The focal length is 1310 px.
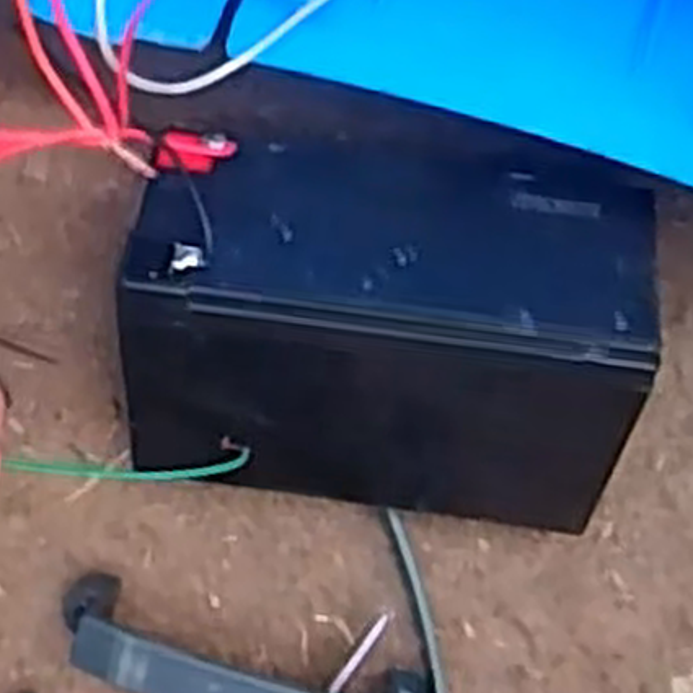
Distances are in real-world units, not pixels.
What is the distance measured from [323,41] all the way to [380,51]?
1.6cm

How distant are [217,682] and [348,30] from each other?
0.202 m

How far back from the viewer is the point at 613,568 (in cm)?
46.5

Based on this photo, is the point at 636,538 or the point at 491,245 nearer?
the point at 491,245

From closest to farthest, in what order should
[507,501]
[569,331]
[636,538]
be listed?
[569,331]
[507,501]
[636,538]

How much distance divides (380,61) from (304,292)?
2.57 inches

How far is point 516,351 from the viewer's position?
0.364m

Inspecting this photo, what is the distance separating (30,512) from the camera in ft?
1.486

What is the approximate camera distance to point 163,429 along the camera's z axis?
40.0cm

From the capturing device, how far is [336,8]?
356 millimetres

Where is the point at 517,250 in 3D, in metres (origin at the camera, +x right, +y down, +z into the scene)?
(0.048, -0.027, 0.379)

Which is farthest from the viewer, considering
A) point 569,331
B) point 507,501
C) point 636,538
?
point 636,538

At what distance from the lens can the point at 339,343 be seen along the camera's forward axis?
36.8 cm

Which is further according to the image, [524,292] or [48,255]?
[48,255]

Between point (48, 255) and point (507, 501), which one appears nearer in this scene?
point (507, 501)

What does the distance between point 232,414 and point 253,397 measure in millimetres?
12

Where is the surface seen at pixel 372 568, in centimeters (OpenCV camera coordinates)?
(0.9, 7.8, 45.7)

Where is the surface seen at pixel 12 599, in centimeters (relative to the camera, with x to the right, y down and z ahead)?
(-11.7, 8.8, 44.6)

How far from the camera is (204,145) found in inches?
14.85

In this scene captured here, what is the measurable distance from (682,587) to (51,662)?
0.727 feet

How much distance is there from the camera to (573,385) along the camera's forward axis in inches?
14.56

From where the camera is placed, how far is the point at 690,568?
467mm

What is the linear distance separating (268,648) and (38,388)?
125mm
